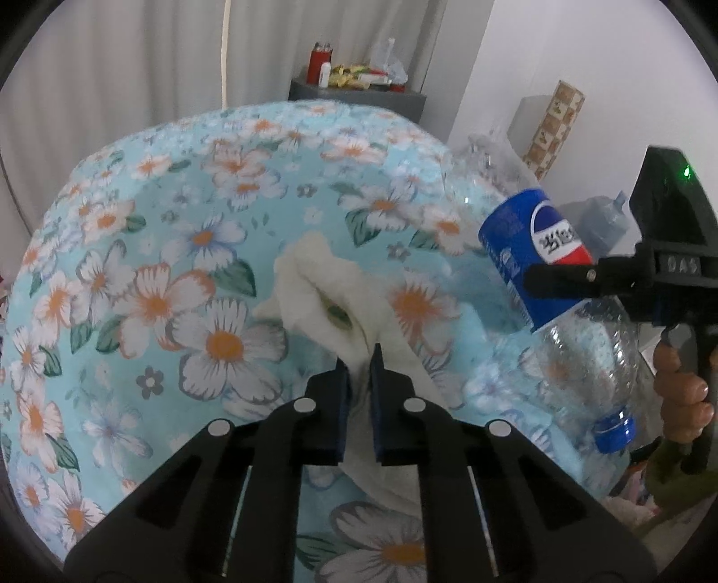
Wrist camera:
Estimate the distance between the camera and the crumpled white paper tissue near <328, 287>. I need it in cm.
12.8 cm
Verify: the blue floral bedsheet near <148, 251> has smaller depth from the camera than the spot at <262, 71>.
yes
Tell me which of the spot at <482, 233> and the spot at <484, 290> sits nearer to the lens.
the spot at <482, 233>
Tell me the distance between the blue floral bedsheet near <148, 251> and the crumpled white paper tissue near <328, 287>. I need it in cm.
14.5 cm
i need the depth for the spot at <207, 95>
I need it in cm.
71.7 cm
How far is the spot at <204, 88> from me, looking through this camera (cm)?
68.5 cm
Checking: how far is the spot at <266, 153> from my camera right now (cm)?
26.4 cm
